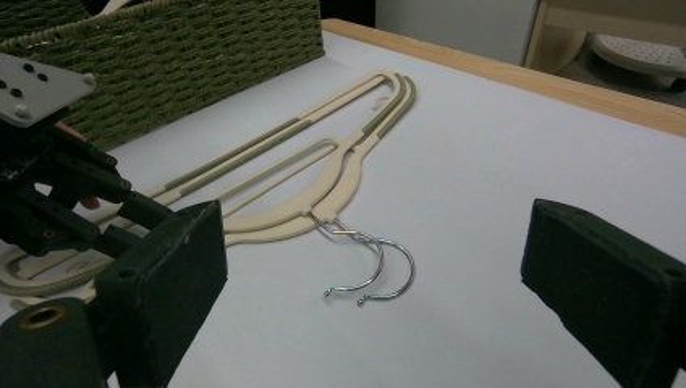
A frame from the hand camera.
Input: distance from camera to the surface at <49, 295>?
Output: 245 mm
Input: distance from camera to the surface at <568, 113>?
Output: 341 mm
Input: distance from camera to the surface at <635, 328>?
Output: 66 mm
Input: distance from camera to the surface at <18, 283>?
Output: 245 mm
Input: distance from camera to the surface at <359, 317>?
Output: 212 mm
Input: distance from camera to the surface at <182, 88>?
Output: 393 mm
